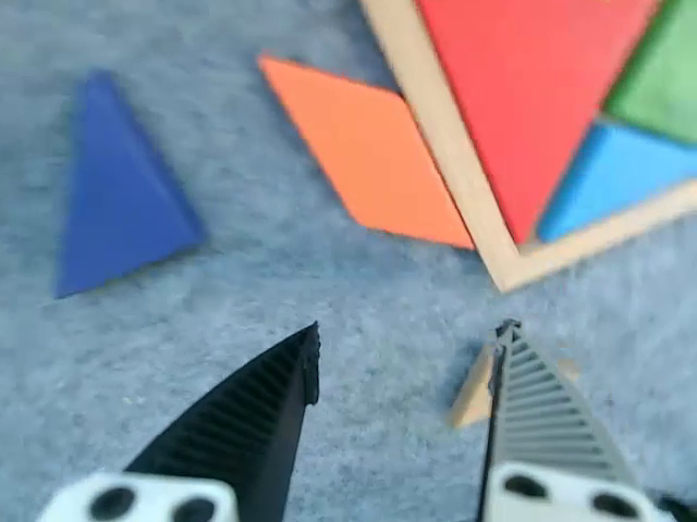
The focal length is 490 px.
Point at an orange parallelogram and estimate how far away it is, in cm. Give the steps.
Position in the image: (359, 129)
Edge pixels: (327, 176), (414, 122)
Size in pixels = √((414 − 327)² + (176 − 122)²) = 102 px
Actual size ≈ 2.5 cm
Depth = focal length × actual size / size in pixels = 490 × 2.5 / 102 = 12.0 cm
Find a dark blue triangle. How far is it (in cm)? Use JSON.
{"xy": [132, 218], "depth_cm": 12.4}
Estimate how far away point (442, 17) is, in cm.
10.6
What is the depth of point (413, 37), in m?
0.108
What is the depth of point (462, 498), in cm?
20.2
